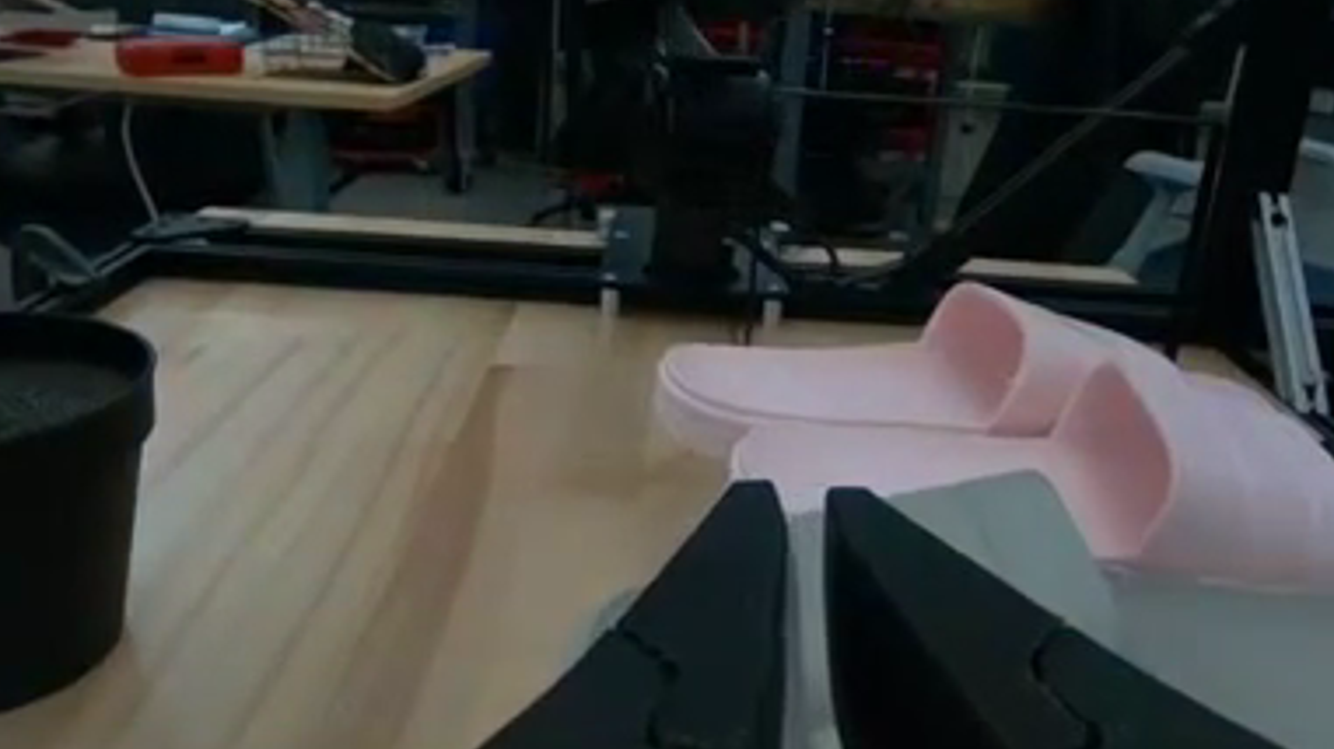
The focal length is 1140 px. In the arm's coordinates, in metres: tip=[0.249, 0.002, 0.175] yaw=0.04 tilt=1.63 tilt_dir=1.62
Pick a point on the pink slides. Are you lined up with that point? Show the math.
Pink slides: pixel (1080, 414)
Where the gripper would land if lowered vertically: below the picture
Gap right in the picture ≈ 0.133 m
Gap up in the picture ≈ 0.288 m
Picture right, in the arm's axes = (cos(yaw), sin(yaw)) = (cos(0.04), sin(0.04)) = (0.999, 0.040)
Picture up, in the arm's axes = (-sin(yaw), cos(yaw)) = (-0.040, 0.999)
Move = gap right × picture right + gap up × picture up = 0.133 × (0.999, 0.040) + 0.288 × (-0.040, 0.999) = (0.121, 0.293) m
Target = tip + move = (0.249, 0.002) + (0.121, 0.293) = (0.370, 0.295) m
Distance to move = √(0.121² + 0.293²) = 0.317 m
Lined up (within 0.02 m)? 0.317 ≥ 0.02, so no
